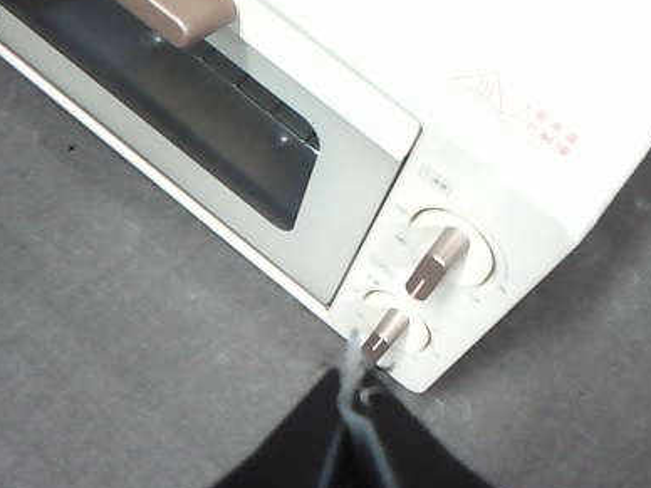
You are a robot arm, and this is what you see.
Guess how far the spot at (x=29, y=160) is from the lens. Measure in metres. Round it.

0.44 metres

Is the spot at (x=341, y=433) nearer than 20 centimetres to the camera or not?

yes

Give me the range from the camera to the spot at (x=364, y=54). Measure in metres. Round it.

0.25 metres

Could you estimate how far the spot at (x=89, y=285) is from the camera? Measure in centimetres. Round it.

41 centimetres

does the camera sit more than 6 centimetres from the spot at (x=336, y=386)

yes

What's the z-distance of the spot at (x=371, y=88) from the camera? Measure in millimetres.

258 millimetres

